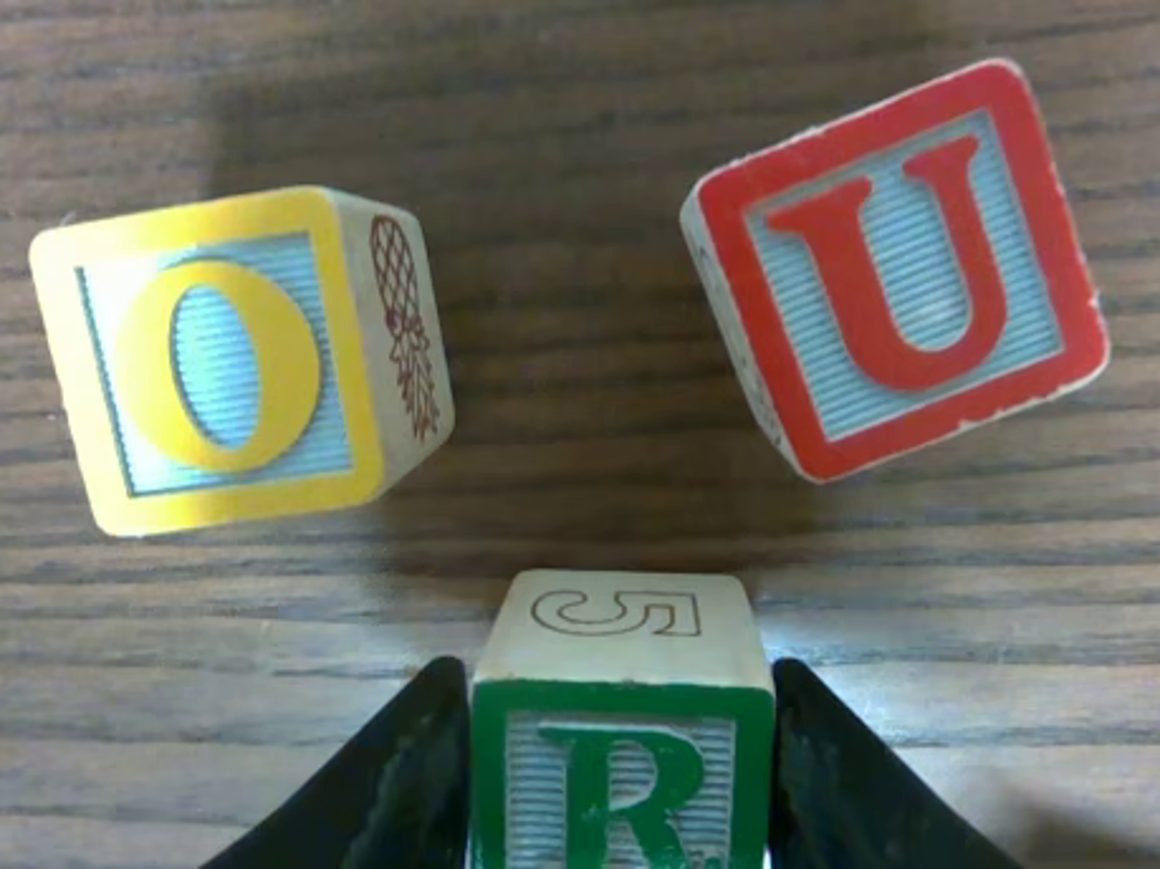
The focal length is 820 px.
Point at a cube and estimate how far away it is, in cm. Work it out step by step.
Location: (238, 311)
Opposite edges: (63, 391), (439, 326)
Size in pixels = sqrt((439 - 63)^2 + (391 - 326)^2) = 382 px
Real size ≈ 3.8 cm
Depth = focal length * real size / size in pixels = 820 * 3.8 / 382 = 8.2 cm
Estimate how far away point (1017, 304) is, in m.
0.072
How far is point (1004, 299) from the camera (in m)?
0.072
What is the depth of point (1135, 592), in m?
0.106
